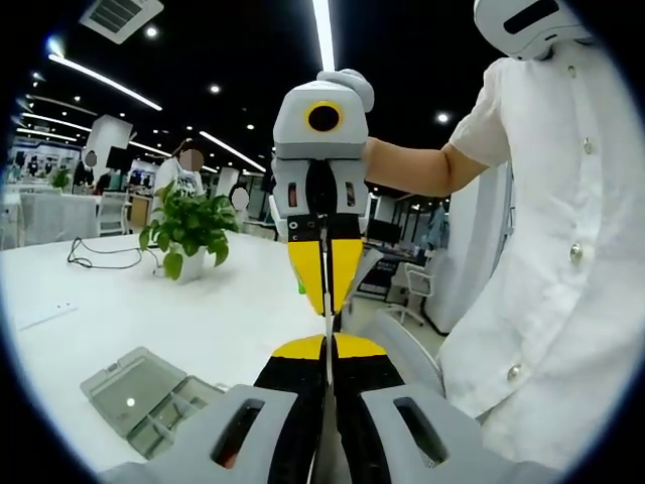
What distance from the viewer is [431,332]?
2112mm

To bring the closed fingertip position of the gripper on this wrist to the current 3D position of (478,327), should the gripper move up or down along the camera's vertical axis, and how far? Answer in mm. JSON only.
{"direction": "down", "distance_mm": 26}

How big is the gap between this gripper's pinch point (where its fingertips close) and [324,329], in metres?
0.473

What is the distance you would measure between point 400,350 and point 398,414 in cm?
26.9

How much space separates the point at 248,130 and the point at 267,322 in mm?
4897

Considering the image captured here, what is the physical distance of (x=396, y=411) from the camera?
0.044 m

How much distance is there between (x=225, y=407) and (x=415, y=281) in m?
2.619

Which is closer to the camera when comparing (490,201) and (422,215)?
(490,201)

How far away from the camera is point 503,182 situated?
161.1cm

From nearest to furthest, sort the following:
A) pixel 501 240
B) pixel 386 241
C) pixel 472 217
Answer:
1. pixel 501 240
2. pixel 472 217
3. pixel 386 241

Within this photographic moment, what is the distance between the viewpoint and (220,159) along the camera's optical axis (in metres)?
4.949

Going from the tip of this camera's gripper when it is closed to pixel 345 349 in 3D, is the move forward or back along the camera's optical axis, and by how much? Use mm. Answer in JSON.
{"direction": "back", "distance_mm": 26}

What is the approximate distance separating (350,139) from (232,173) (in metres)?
5.754

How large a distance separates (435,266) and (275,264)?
223.5 cm

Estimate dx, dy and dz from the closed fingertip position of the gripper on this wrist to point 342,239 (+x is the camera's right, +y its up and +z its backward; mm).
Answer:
(6, 60, -22)

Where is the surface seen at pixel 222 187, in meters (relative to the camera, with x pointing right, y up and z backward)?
(-2.801, 1.441, -5.059)

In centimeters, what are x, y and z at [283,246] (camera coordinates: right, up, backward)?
(-35.4, -4.5, -170.8)

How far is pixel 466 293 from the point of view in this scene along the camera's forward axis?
6.240ft

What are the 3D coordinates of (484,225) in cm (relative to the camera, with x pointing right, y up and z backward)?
(170.5, 17.0, -184.3)

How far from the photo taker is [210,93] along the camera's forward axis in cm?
277.2

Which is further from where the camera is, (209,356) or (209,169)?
(209,169)

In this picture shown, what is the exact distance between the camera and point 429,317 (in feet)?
7.810

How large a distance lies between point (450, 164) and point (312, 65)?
3033 millimetres

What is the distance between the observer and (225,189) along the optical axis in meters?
5.072

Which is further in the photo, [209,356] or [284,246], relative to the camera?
[284,246]

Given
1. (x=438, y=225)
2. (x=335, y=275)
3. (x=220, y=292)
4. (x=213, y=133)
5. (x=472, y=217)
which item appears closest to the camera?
(x=335, y=275)

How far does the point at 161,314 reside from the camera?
1.216ft
